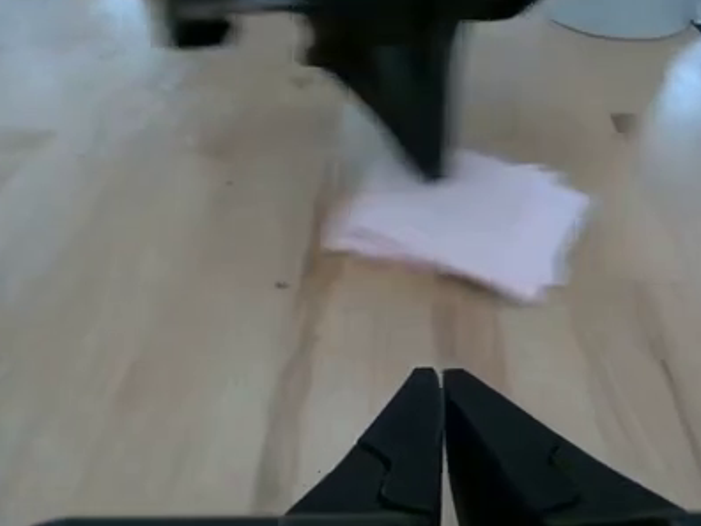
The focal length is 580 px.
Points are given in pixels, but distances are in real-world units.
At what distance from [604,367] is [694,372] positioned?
27mm

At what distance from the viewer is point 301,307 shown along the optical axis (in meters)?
0.20

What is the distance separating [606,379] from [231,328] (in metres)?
0.12

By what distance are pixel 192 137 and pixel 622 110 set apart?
0.22 metres

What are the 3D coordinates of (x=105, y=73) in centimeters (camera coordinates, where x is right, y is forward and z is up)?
(-14.4, 34.9, 11.1)

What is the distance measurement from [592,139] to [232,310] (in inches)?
7.63

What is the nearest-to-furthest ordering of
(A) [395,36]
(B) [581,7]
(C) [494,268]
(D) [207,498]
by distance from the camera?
(D) [207,498]
(C) [494,268]
(A) [395,36]
(B) [581,7]

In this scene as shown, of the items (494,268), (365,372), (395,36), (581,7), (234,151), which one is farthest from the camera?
(581,7)

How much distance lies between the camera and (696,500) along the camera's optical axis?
0.450 feet

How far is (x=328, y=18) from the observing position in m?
0.23

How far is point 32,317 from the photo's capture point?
0.20m

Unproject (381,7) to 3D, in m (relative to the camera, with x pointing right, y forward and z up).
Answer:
(0.012, 0.225, 0.098)

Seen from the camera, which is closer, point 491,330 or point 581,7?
point 491,330

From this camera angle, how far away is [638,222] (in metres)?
0.23

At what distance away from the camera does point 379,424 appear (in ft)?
0.26

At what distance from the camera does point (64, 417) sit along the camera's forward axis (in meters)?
0.17

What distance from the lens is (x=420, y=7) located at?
0.763 ft

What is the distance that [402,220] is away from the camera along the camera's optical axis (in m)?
0.23

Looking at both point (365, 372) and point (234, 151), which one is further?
point (234, 151)

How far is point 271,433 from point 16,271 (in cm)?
12.2

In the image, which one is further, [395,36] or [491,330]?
[395,36]

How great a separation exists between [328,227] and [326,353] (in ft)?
0.21

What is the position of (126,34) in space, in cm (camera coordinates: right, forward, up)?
(-14.9, 39.6, 15.2)
